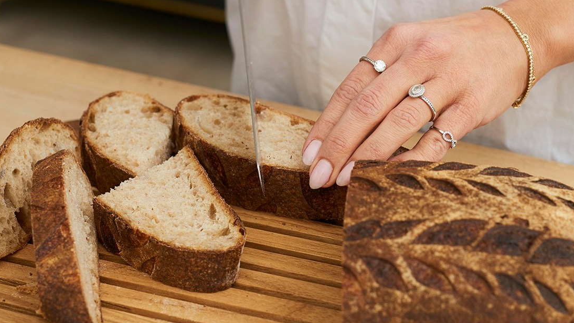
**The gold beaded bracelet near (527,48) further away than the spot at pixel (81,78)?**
no

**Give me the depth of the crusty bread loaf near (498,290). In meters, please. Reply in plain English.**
In this image, the depth of the crusty bread loaf near (498,290) is roughly 0.551 m.

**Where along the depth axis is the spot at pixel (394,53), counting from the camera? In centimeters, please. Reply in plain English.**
Looking through the camera, the spot at pixel (394,53) is about 68.3 cm away.

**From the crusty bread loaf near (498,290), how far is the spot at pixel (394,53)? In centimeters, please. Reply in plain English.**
Measured in 3D, the distance from the crusty bread loaf near (498,290) to the spot at pixel (394,53) is 19.5 cm.

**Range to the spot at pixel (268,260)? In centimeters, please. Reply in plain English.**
The distance between the lens and the spot at pixel (268,260) is 66.1 cm.

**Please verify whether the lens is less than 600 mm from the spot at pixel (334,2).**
no

